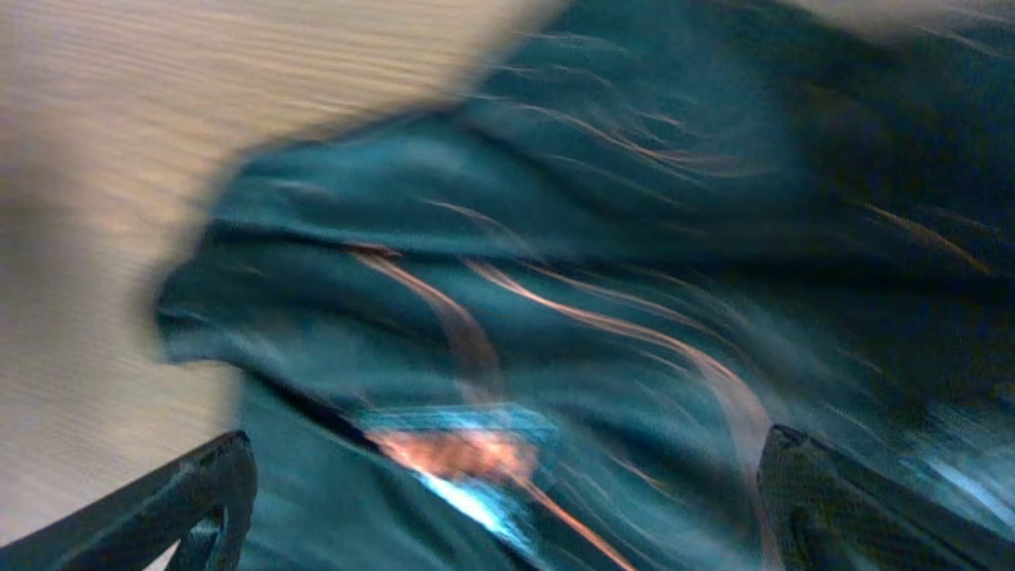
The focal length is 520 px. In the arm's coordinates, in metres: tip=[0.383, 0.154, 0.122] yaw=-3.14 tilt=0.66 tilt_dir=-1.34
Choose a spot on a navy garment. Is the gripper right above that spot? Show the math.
Navy garment: pixel (668, 248)
Where the gripper would land: (557, 428)
Gap right in the image ≈ 0.050 m
Gap up in the image ≈ 0.078 m
Image right, in the arm's axes = (cos(yaw), sin(yaw)) = (cos(-3.14), sin(-3.14)) = (-1.000, -0.002)
Image up, in the arm's axes = (-sin(yaw), cos(yaw)) = (0.002, -1.000)
Move = gap right × image right + gap up × image up = 0.050 × (-1.000, -0.002) + 0.078 × (0.002, -1.000) = (-0.050, -0.078) m
Target = tip + move = (0.383, 0.154) + (-0.050, -0.078) = (0.333, 0.076) m
Distance to move = √((-0.050)² + (-0.078)²) = 0.093 m
Lined up (within 0.02 m)? 0.093 ≥ 0.02, so no
